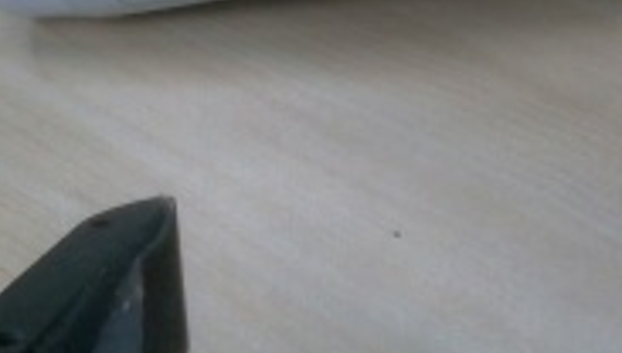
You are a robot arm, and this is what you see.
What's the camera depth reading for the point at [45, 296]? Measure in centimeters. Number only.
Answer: 7.3
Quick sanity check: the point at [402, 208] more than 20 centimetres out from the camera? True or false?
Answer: False.
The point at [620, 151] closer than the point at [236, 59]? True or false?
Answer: True.
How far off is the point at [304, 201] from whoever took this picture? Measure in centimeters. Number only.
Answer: 15.1
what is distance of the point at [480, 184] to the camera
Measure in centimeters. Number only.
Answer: 14.6
